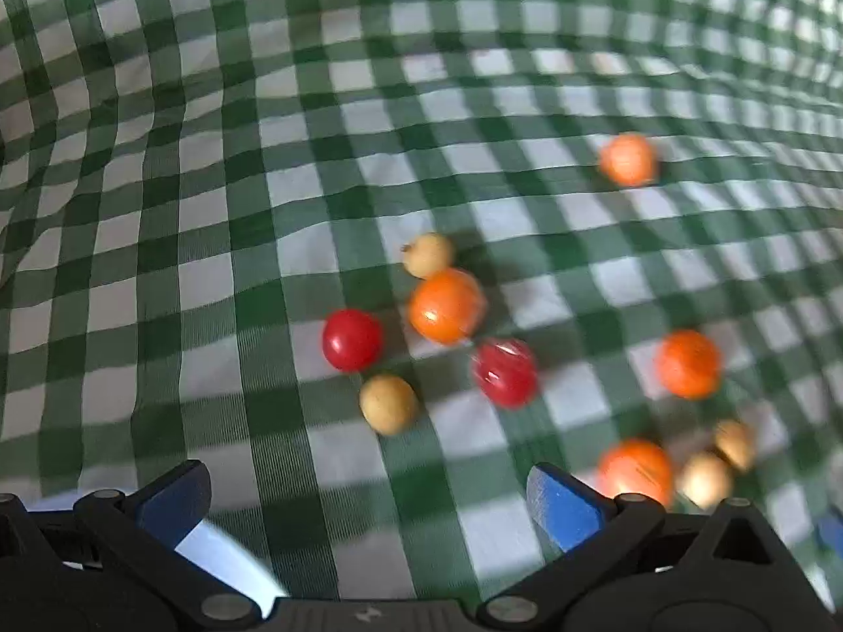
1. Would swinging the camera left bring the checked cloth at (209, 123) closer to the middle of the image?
Yes
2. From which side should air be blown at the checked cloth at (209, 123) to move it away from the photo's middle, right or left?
Right
